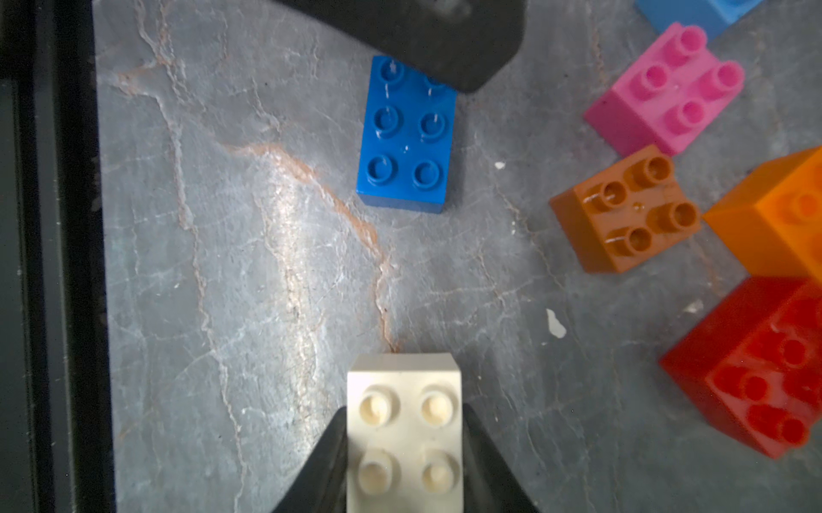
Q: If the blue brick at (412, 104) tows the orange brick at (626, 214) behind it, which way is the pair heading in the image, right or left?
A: Left.
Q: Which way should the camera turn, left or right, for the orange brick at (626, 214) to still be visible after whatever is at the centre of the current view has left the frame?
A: Right.
